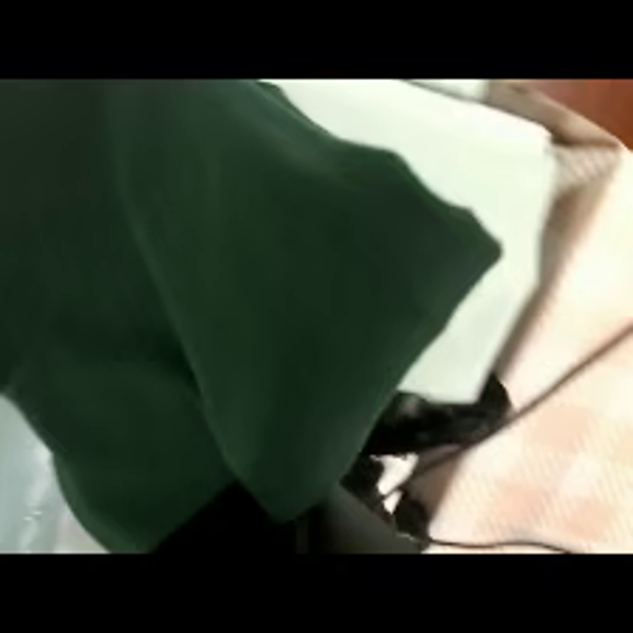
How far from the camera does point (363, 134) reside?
39.4cm

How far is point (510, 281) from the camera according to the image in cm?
43.4

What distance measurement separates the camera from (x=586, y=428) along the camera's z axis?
47.4 cm

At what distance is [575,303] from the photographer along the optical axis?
1.454 feet

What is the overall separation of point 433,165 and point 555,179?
0.265ft

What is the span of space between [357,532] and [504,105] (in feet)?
1.13

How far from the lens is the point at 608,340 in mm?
453

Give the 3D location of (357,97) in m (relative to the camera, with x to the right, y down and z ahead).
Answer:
(0.049, -0.151, 0.385)

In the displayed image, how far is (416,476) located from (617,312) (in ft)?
0.59

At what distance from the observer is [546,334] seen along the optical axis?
44.8 centimetres

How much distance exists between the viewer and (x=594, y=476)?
48.8 centimetres

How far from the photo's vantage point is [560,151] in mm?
411

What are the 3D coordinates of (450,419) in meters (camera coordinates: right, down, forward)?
(0.124, 0.048, 0.455)

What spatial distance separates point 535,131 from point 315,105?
0.14 metres

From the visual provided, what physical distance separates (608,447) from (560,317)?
11.3cm

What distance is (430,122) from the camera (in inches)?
15.61

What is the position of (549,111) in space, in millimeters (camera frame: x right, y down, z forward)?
(169, -148, 401)

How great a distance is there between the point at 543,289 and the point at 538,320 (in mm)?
22
